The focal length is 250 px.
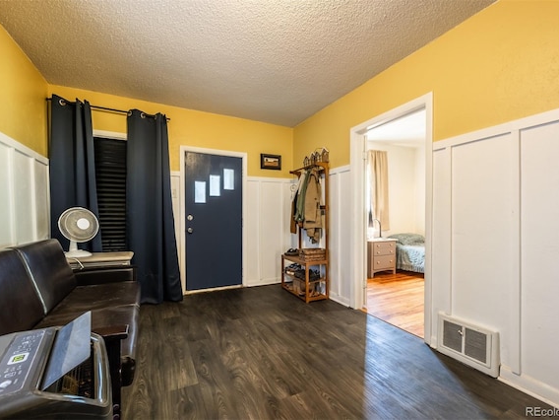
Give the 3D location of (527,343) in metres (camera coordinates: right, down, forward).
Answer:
(1.49, 0.80, 1.54)

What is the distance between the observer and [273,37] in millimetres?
1939

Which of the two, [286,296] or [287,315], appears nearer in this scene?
[287,315]

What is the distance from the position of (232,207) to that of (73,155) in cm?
186

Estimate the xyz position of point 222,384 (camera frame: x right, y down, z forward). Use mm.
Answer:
(-356, 1089, 1570)

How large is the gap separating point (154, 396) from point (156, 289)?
5.43 feet

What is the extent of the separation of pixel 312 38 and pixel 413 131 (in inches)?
124

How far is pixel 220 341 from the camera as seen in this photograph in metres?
2.09

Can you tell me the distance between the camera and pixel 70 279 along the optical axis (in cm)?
193

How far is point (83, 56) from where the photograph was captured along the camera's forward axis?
7.07 feet

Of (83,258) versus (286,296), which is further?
(286,296)

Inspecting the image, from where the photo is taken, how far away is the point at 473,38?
1.78 metres

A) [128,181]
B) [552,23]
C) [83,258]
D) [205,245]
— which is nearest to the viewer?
[552,23]

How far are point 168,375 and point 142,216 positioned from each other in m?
1.84

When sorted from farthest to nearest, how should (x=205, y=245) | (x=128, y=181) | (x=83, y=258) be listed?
(x=205, y=245) → (x=128, y=181) → (x=83, y=258)

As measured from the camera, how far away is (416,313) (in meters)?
2.72

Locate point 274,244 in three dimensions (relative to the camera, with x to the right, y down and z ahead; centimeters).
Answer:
(-9, 52, 385)

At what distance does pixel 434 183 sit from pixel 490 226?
0.48 meters

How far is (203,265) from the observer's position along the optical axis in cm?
338

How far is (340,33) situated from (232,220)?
2.50m

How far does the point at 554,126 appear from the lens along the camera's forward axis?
4.71ft

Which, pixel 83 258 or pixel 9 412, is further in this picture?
pixel 83 258

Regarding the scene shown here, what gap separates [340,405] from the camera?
140 centimetres
